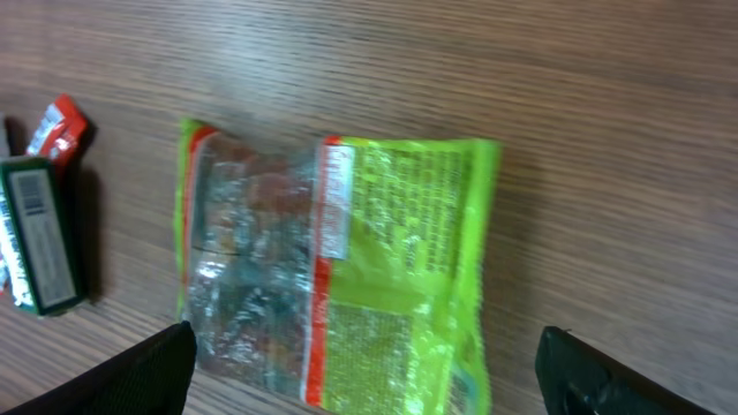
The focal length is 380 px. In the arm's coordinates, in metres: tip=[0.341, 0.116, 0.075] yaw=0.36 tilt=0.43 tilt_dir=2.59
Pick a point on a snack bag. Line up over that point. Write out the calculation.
Snack bag: pixel (331, 238)
Spot straight below the gripper: (407, 277)
Gap right in the picture ≈ -0.033 m
Gap up in the picture ≈ 0.015 m
Picture right, in the arm's axes = (cos(yaw), sin(yaw)) = (cos(0.36), sin(0.36)) = (0.936, 0.352)
Picture up, in the arm's axes = (-sin(yaw), cos(yaw)) = (-0.352, 0.936)
Move = gap right × picture right + gap up × picture up = -0.033 × (0.936, 0.352) + 0.015 × (-0.352, 0.936) = (-0.036, 0.002) m
New position = tip + move = (0.341, 0.116) + (-0.036, 0.002) = (0.305, 0.118) m
Length of the move = √((-0.036)² + 0.002²) = 0.036 m
Lined up already (within 0.02 m)? 0.036 ≥ 0.02, so no
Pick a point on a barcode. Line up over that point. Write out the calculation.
Barcode: pixel (31, 200)
Spot straight below the gripper: (407, 277)
Gap right in the picture ≈ -0.221 m
Gap up in the picture ≈ 0.026 m
Picture right, in the arm's axes = (cos(yaw), sin(yaw)) = (cos(0.36), sin(0.36)) = (0.936, 0.352)
Picture up, in the arm's axes = (-sin(yaw), cos(yaw)) = (-0.352, 0.936)
Move = gap right × picture right + gap up × picture up = -0.221 × (0.936, 0.352) + 0.026 × (-0.352, 0.936) = (-0.216, -0.053) m
New position = tip + move = (0.341, 0.116) + (-0.216, -0.053) = (0.125, 0.063) m
Length of the move = √((-0.216)² + (-0.053)²) = 0.222 m
Lined up already (within 0.02 m)? 0.222 ≥ 0.02, so no
